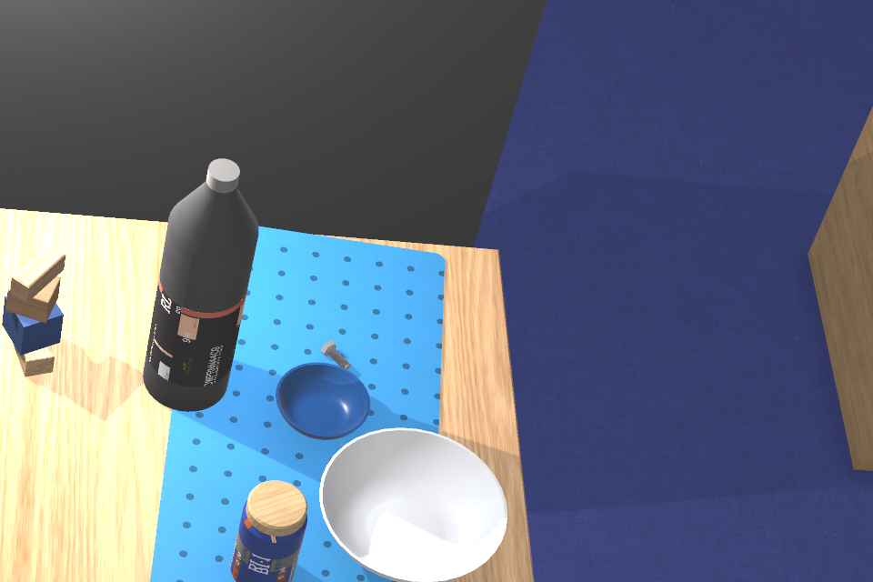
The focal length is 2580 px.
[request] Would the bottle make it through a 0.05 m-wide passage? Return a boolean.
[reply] False
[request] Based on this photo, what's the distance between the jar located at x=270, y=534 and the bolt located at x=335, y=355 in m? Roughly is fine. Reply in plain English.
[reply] The 3D distance between the jar located at x=270, y=534 and the bolt located at x=335, y=355 comes to 0.3 m.
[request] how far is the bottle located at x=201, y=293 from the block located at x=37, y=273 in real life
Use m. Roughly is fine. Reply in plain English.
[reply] Between the block located at x=37, y=273 and the bottle located at x=201, y=293, the distance is 0.2 m.
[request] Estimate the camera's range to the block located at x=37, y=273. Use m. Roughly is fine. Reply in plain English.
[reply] The estimated depth of the block located at x=37, y=273 from the camera is 2.6 m.
